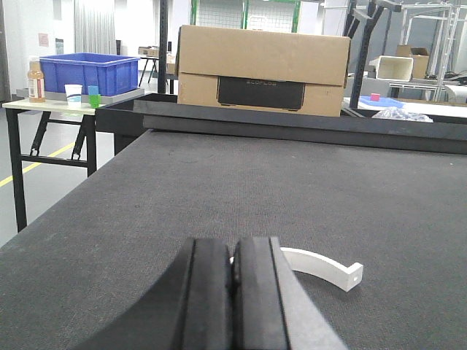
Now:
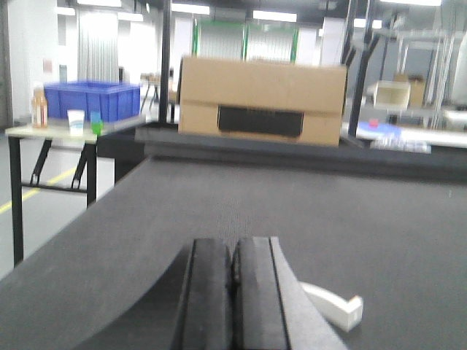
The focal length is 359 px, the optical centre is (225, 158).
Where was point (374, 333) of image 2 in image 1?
[374, 295]
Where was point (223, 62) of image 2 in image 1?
[223, 30]
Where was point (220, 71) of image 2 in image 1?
[219, 40]
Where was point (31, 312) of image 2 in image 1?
[32, 277]
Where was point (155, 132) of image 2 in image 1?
[154, 104]
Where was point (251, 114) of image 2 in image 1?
[251, 85]
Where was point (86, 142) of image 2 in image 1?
[85, 115]
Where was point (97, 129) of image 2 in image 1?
[95, 102]
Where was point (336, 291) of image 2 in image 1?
[336, 256]
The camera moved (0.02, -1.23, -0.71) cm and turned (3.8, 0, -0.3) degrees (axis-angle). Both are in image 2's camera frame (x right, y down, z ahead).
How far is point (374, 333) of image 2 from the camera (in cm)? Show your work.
In image 1: (374, 295)
Lens distortion: small
With the camera's turn undone = (374, 295) rotated by (-3.8, 0, 0.3) degrees = (377, 324)
Disparity in y = 324 − 333 = -9 px, too small to triangulate
Estimated depth ≈ 36.6 cm
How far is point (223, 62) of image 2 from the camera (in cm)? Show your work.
In image 1: (223, 30)
Lens distortion: small
With the camera's turn undone = (223, 30) rotated by (-3.8, 0, 0.3) degrees = (224, 56)
Disparity in y = 56 − 62 = -6 px, too small to triangulate
Estimated depth ≈ 101.7 cm
